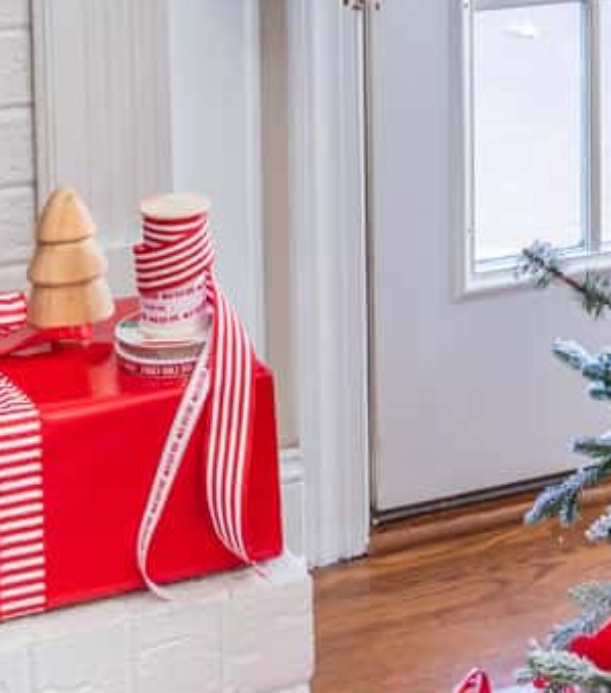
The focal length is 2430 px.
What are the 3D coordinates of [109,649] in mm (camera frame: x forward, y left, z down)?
(2201, 177, 273)

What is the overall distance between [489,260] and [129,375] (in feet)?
3.66

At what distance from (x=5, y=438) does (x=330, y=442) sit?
1.04 m

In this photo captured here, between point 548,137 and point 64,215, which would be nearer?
point 64,215

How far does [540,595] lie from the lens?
3059mm

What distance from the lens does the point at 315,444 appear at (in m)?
3.12

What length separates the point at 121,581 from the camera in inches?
88.0

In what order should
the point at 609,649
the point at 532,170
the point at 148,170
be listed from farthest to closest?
the point at 532,170
the point at 148,170
the point at 609,649

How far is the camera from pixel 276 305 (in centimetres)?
302

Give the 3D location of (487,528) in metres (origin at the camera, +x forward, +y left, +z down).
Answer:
(3.28, -0.25, 0.25)

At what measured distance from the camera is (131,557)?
2233mm

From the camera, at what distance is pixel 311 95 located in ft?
9.76

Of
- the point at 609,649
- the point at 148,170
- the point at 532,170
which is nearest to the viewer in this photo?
the point at 609,649

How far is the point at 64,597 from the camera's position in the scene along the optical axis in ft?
7.24

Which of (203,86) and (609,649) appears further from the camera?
(203,86)

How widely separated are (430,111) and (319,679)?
0.78m

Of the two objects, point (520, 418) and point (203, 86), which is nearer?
point (203, 86)

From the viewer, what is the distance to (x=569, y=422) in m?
3.39

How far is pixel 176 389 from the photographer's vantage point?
2225 mm

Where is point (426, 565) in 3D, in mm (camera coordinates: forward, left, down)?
(3158, -157, 285)

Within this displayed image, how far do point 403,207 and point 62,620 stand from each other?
112 cm

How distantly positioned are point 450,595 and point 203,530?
0.86 m

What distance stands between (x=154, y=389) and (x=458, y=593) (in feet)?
3.12
